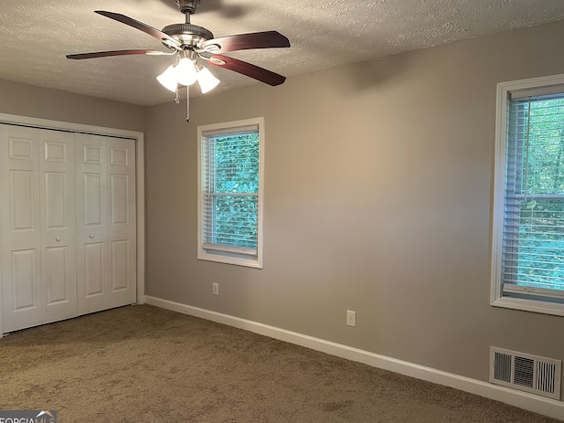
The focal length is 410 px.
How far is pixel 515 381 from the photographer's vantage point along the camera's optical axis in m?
2.60

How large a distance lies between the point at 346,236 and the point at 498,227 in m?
1.10

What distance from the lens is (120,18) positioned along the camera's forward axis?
5.55 ft

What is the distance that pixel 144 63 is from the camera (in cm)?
320

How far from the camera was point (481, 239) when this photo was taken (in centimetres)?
270

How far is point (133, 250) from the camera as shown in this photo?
4.88m

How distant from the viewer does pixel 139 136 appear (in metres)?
4.83

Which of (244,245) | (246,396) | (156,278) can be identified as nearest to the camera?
(246,396)

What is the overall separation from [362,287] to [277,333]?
3.26ft

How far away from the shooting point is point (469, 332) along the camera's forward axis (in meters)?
2.76

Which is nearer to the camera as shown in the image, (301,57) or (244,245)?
(301,57)

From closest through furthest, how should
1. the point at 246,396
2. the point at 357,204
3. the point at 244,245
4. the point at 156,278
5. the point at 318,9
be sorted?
the point at 318,9, the point at 246,396, the point at 357,204, the point at 244,245, the point at 156,278

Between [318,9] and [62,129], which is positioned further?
[62,129]

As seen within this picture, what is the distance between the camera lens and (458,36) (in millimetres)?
2666

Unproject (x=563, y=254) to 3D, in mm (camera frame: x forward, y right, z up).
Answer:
(2476, 1694, -259)

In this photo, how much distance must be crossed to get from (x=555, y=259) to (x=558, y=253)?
44 millimetres

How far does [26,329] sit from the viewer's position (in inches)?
157

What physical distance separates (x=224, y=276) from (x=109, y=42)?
234 cm

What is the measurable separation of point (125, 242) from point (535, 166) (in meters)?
4.12

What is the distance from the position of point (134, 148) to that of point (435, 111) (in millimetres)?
3416

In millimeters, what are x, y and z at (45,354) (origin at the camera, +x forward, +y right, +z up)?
(3380, -1938, -1175)

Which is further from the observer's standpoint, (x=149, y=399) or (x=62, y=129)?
(x=62, y=129)

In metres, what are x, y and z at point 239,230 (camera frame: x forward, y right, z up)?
(4.14, -0.42, -0.19)
